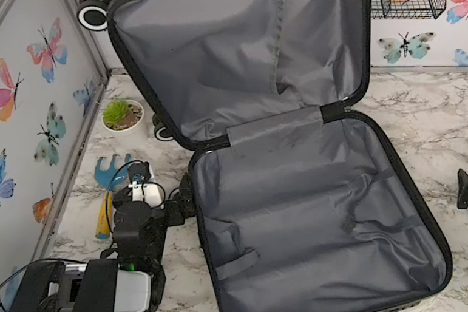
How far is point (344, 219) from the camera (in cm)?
94.8
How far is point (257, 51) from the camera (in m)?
0.782
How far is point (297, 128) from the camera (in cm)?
97.1
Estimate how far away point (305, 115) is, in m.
0.980
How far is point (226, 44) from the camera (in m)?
0.787
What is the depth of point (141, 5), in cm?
68.3
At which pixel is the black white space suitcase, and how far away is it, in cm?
(310, 212), 94.9 cm
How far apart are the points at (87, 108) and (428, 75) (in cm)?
91.3
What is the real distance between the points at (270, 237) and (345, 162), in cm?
24.6
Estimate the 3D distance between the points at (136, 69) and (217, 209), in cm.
34.5
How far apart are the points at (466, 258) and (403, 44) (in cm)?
56.8
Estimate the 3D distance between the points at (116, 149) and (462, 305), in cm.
81.1
